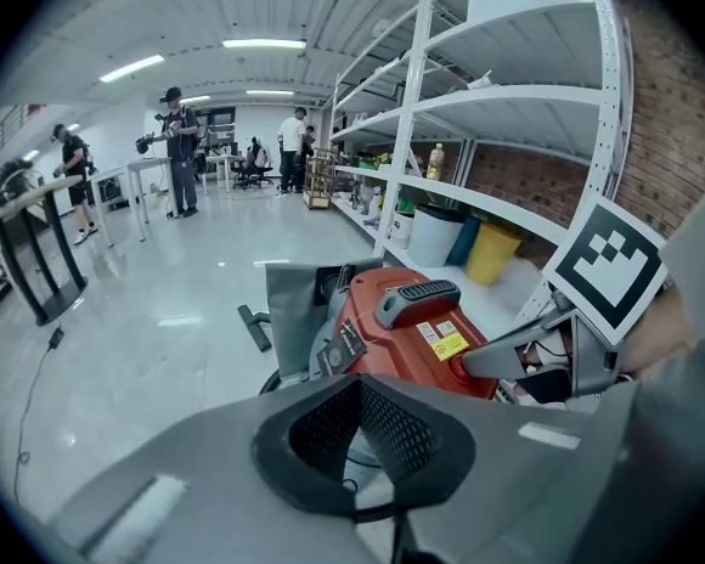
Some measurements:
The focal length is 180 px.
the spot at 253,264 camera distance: 108.3 cm
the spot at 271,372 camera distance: 54.7 cm
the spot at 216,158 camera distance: 271.0 cm
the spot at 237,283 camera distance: 90.5 cm
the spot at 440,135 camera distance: 116.6 cm
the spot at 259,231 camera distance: 155.2 cm
